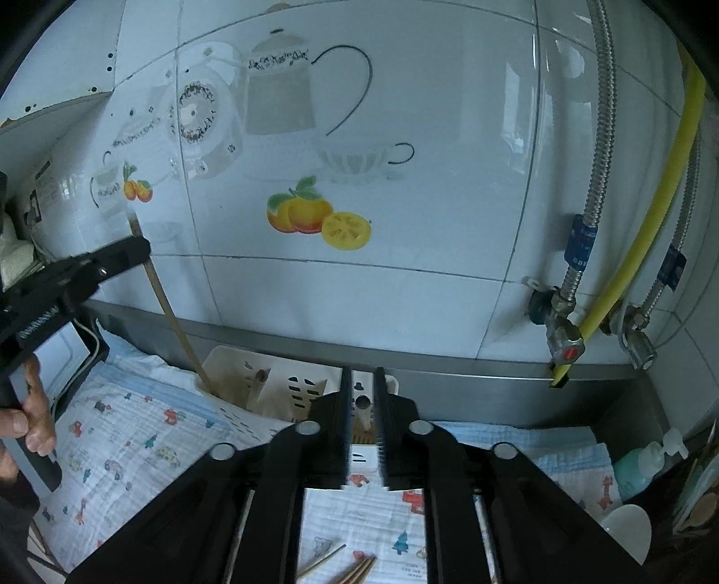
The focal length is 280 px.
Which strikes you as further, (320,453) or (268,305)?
(268,305)

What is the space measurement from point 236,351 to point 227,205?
0.501 feet

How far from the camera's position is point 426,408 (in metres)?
0.337

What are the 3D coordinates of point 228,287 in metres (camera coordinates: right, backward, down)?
(-0.155, -0.307, -0.021)

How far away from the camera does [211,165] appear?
0.218 meters

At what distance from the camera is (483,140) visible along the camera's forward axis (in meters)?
0.173

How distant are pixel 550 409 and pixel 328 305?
346 mm

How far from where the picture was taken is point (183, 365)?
1.292 feet

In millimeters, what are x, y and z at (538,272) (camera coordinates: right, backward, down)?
(177, -229, -32)

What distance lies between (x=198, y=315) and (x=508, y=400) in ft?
1.447

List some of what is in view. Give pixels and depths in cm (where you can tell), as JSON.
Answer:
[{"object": "white spoon", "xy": [627, 530]}, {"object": "yellow hose", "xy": [638, 254]}, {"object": "printed cloth", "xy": [126, 449]}, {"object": "tiled wall", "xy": [405, 225], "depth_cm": 23.0}, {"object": "teal bottle", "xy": [638, 467]}]

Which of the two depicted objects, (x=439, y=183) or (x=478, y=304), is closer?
(x=439, y=183)

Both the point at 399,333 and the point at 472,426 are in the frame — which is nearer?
the point at 399,333

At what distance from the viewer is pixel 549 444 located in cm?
29.2

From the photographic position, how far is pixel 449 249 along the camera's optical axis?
0.236 m

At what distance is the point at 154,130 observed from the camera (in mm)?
194

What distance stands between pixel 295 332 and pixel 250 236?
0.130 meters

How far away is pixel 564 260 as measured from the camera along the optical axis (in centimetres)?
21.4
